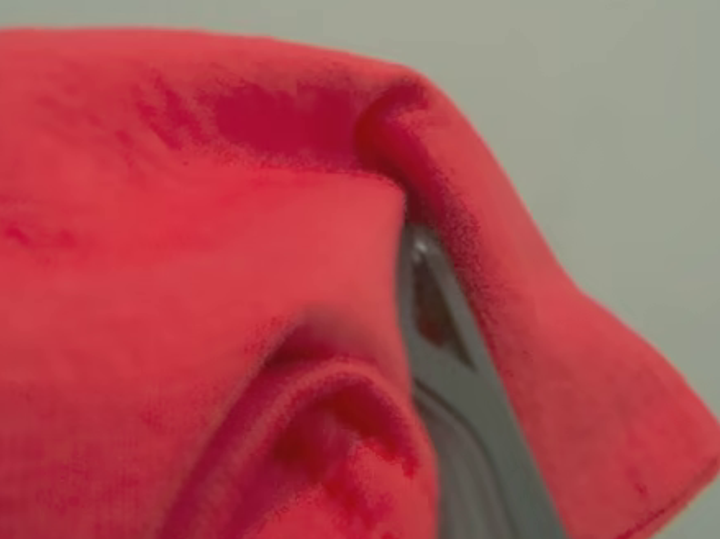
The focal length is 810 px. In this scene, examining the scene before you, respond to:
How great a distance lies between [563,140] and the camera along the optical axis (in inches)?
21.91

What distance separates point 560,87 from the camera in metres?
0.544

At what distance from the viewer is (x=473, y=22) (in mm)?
537

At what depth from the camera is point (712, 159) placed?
1.791ft

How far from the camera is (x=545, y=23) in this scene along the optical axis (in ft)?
1.741

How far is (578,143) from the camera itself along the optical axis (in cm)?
55.6

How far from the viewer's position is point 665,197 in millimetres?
560

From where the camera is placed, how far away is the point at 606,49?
53.1 centimetres
